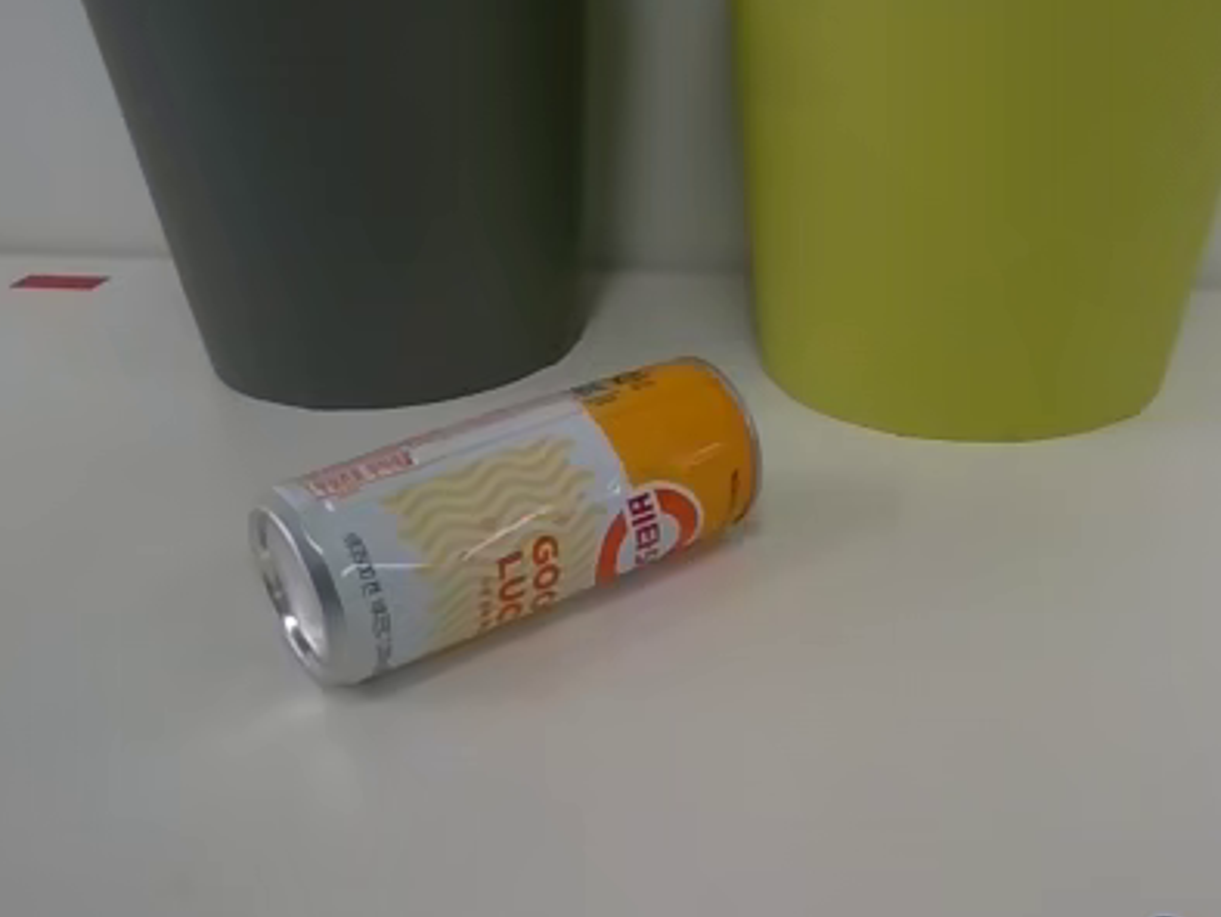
the can length estimate (centimeters):
13.6
the can aperture needed (centimeters):
5.2
the can camera depth (centimeters):
29.1
